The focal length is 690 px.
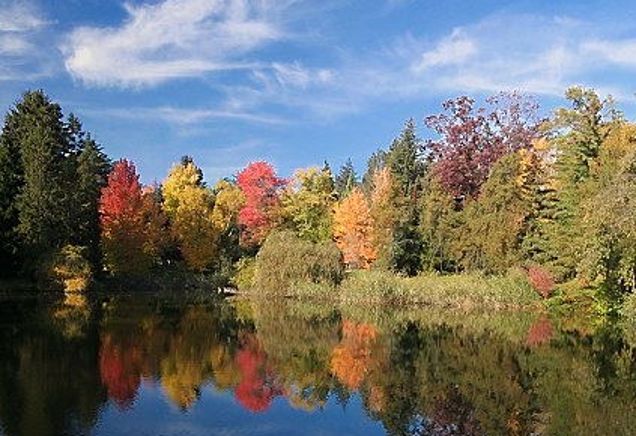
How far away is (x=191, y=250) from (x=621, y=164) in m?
27.1

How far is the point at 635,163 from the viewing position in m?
26.3

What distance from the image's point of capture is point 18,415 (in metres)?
10.1

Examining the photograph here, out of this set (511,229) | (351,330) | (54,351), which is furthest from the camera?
(511,229)

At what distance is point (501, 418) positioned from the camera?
34.0 ft

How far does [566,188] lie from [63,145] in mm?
34339

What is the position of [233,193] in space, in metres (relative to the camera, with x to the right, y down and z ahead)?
(-5.76, -1.61, 47.70)

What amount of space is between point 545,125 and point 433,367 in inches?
1096

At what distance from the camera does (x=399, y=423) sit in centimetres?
1034

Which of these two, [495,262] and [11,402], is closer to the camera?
[11,402]

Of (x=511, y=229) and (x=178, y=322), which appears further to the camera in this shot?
(x=511, y=229)

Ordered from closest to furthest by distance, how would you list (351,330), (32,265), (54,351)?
(54,351) < (351,330) < (32,265)

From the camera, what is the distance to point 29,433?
358 inches

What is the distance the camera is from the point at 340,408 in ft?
37.4

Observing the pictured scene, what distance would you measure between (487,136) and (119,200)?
22.1m

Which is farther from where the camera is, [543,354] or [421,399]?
[543,354]

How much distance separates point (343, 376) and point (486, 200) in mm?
20096

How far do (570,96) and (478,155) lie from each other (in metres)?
5.99

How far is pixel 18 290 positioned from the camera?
123 ft

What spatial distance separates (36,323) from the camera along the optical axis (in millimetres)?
22604

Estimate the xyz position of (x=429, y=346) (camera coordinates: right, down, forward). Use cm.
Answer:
(303, 351, 1844)

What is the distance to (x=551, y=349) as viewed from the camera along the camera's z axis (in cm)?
1761

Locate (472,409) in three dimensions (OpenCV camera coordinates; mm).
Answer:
(2536, 3138, 10962)
